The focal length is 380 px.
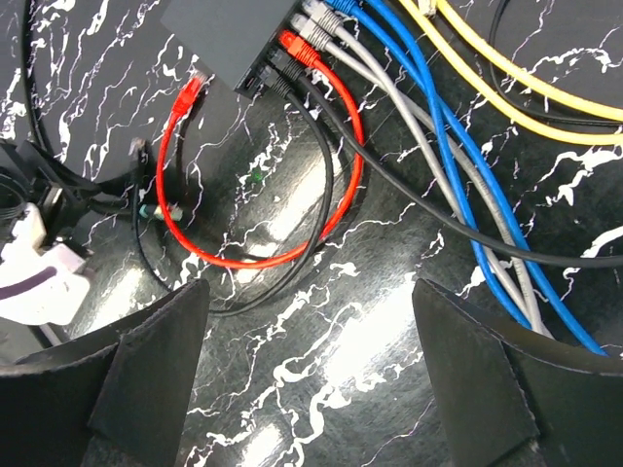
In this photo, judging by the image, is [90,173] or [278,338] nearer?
[278,338]

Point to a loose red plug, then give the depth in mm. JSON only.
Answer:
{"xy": [190, 93], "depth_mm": 331}

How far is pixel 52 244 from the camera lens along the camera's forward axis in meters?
0.264

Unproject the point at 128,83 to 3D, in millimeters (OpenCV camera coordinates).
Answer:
(-183, -151, 370)

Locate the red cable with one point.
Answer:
(357, 171)

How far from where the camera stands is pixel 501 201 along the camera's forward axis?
0.244m

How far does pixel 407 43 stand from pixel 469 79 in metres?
0.048

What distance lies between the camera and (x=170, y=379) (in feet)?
0.354

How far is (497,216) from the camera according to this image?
249 millimetres

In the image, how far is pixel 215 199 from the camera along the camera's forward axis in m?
0.341

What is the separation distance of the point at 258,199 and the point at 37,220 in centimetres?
16.0

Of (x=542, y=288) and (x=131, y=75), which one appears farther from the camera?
(x=131, y=75)

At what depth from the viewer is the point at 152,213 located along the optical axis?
0.369 metres

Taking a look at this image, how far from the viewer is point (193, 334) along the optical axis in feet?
0.419

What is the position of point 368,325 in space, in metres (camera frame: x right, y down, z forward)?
(0.041, 0.068, 0.297)

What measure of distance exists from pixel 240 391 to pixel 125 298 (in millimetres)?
157

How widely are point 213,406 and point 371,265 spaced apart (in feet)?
0.678

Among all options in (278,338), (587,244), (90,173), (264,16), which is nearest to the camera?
(587,244)

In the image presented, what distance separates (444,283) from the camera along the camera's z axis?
0.274 meters
